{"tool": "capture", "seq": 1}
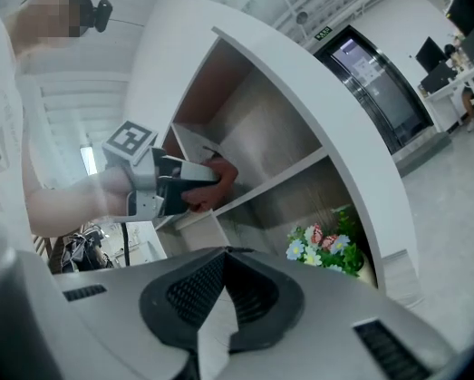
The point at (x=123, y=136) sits 151 mm from the camera.
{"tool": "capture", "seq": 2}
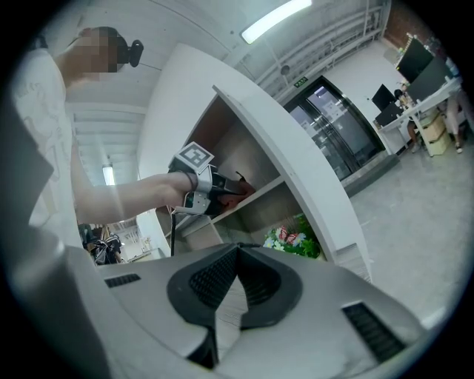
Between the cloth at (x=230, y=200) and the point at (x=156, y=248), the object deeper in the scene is the point at (x=156, y=248).
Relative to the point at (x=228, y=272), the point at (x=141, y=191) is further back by 78 mm.
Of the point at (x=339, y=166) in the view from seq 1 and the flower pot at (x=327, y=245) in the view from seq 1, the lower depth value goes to the point at (x=339, y=166) in the view from seq 1.
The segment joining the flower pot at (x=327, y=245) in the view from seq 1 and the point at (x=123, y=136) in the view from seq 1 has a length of 352 mm.
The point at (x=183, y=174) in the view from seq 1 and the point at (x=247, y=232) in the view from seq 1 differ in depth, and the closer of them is the point at (x=183, y=174) in the view from seq 1.
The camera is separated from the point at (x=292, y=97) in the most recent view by 2029 mm.
